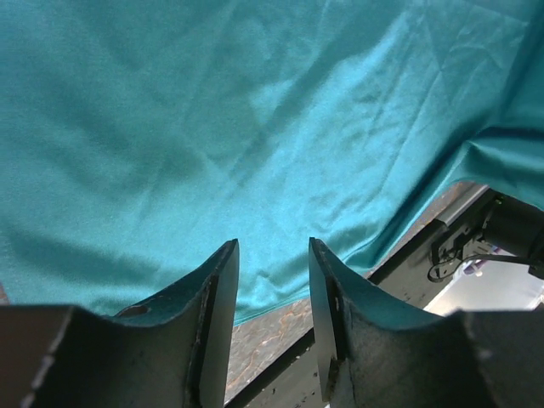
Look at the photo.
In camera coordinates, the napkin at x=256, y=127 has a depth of 19.1cm.
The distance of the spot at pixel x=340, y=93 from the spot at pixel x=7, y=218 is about 19.0cm.
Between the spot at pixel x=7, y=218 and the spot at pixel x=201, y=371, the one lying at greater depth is the spot at pixel x=7, y=218.
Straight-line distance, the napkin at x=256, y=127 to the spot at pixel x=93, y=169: 8.7cm.
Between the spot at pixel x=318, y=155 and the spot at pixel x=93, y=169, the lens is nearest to the spot at pixel x=93, y=169.
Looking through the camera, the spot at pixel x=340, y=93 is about 21.5cm away.
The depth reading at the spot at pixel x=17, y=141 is 13.3cm.
